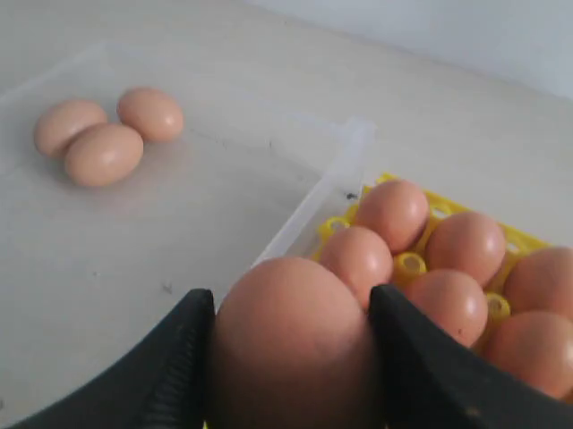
How far back from the lens is the surface at (x=531, y=408)? In cm, please.

approximately 6.3 centimeters

the surface at (x=243, y=399) vs the surface at (x=276, y=209), which is further away

the surface at (x=276, y=209)

Give me the range from the camera to the surface at (x=317, y=412). In cm, please.

approximately 8.6 centimeters

Looking at this photo, is the surface at (x=130, y=382) or the surface at (x=164, y=30) farther from where the picture was taken?

the surface at (x=164, y=30)

please estimate depth for the surface at (x=108, y=222)
In cm, please.

approximately 31.9 centimeters

